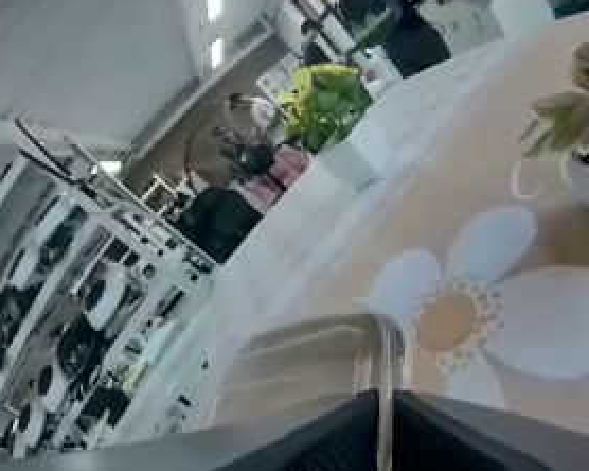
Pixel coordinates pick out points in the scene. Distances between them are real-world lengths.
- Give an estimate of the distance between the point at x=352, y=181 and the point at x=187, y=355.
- about 1.95 m
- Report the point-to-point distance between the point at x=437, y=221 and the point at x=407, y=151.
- about 0.18 m
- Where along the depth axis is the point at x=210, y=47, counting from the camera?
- about 5.42 m
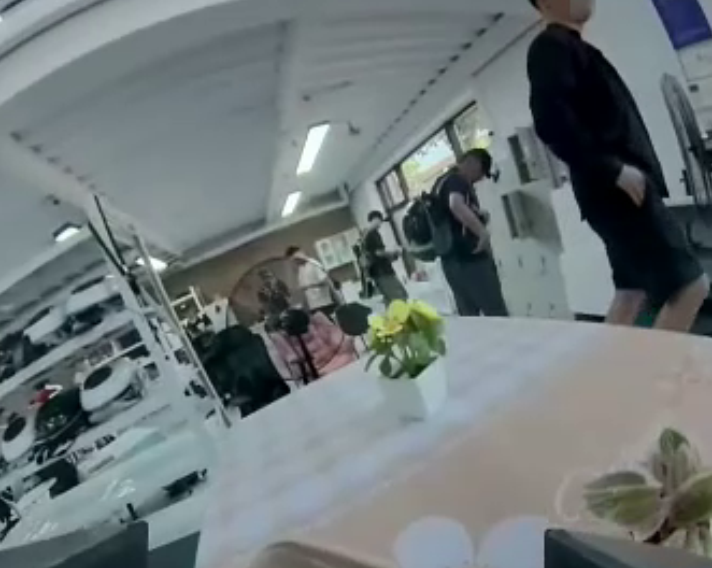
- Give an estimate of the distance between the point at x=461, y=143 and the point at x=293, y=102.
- about 2.58 m
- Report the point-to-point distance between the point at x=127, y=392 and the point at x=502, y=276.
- about 3.75 m
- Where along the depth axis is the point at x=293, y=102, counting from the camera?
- about 3.18 m
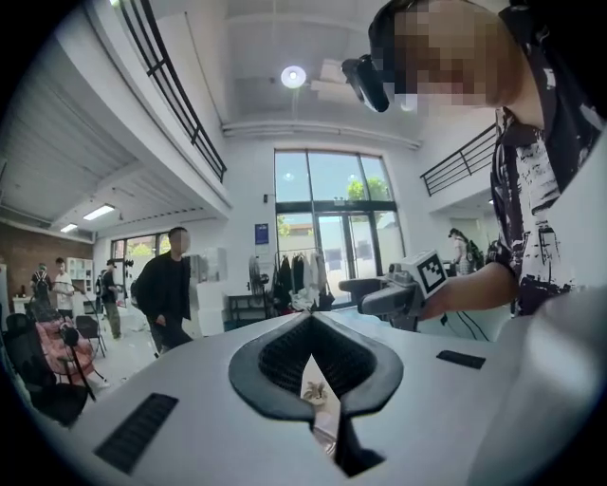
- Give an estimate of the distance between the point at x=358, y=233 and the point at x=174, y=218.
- about 5.22 m
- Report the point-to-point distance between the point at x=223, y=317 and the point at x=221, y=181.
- about 3.27 m
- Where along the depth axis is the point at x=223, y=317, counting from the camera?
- about 2.43 m
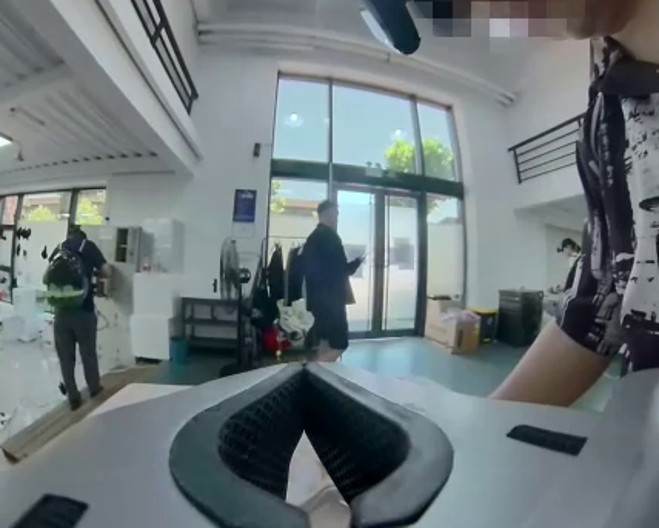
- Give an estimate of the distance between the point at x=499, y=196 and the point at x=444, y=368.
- about 3.90 m
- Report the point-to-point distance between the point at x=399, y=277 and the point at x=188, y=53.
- about 5.36 m
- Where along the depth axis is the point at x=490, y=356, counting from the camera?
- about 3.26 m
